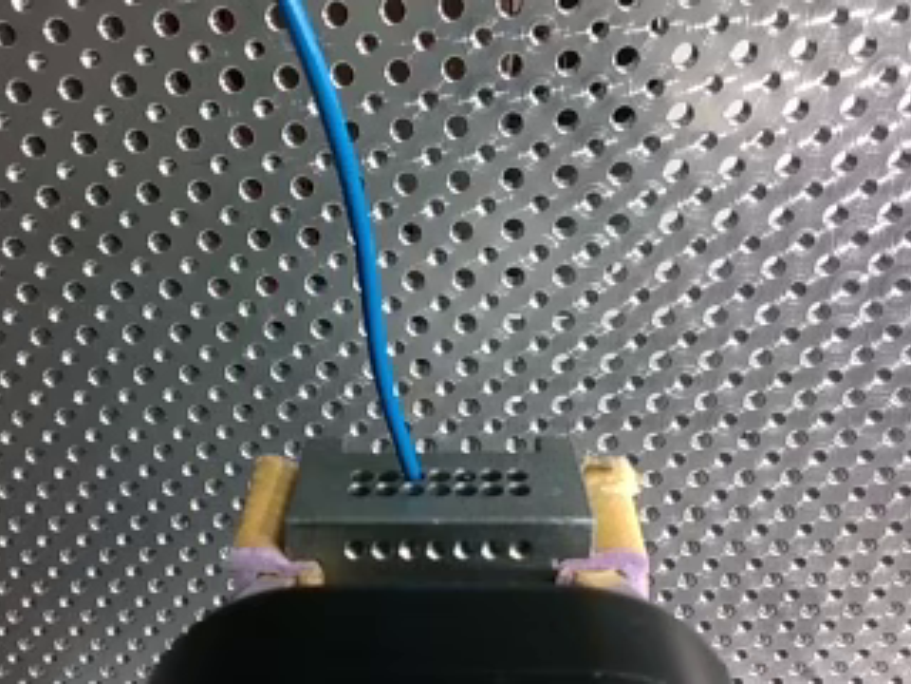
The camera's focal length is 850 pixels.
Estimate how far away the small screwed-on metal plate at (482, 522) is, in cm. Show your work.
True size ≈ 3.9 cm
Edges: (288, 511), (590, 511)
Size in the image = 590 - 288 = 302 px
Distance = focal length * true size / size in the image = 850 * 3.9 / 302 = 11.0 cm
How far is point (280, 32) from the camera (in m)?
0.301
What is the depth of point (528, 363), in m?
0.357
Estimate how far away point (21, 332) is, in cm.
36.3
